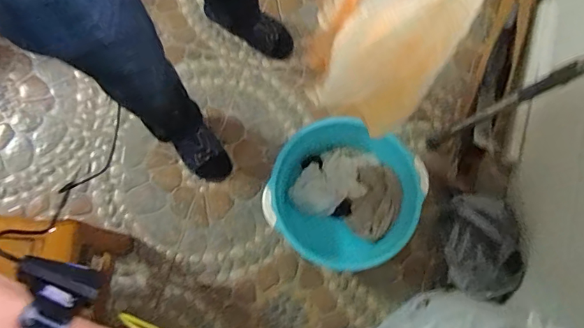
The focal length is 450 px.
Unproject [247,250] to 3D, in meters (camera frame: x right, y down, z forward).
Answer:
(-0.112, 0.219, 1.139)

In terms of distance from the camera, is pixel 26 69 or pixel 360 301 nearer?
pixel 360 301

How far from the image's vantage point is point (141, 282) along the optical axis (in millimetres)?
1106

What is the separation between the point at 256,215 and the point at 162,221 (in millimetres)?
241

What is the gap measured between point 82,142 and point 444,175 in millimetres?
947

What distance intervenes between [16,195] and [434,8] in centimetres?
118.6

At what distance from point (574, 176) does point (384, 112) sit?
677 mm

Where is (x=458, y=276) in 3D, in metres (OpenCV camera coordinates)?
(0.387, 0.261, 1.053)

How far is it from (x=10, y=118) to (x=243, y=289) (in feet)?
2.62

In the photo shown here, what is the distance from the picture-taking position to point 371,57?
43.9 centimetres

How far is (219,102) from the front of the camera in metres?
1.24

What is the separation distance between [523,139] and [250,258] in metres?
0.75

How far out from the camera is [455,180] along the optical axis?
1.10 metres

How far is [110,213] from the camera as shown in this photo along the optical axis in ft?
3.83

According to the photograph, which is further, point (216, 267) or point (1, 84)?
point (1, 84)

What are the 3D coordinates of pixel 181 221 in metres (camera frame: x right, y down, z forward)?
(-0.284, 0.148, 1.160)

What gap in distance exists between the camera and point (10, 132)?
1246mm

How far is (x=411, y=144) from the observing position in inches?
47.93

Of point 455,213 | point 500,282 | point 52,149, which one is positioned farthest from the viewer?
point 52,149

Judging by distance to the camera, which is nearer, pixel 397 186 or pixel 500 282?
pixel 500 282

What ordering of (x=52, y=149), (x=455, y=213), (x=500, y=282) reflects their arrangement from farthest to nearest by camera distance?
1. (x=52, y=149)
2. (x=455, y=213)
3. (x=500, y=282)

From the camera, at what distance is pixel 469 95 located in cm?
122.6

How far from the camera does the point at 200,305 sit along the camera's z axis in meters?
1.13
